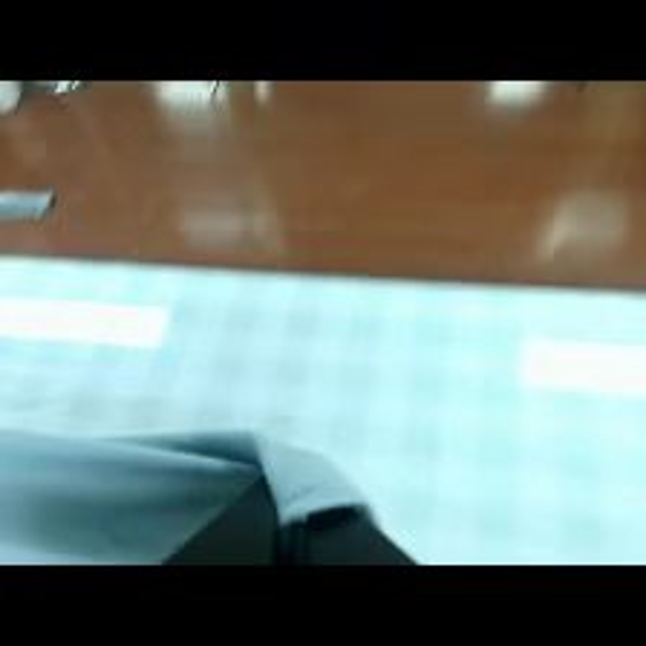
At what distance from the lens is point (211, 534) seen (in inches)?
5.64
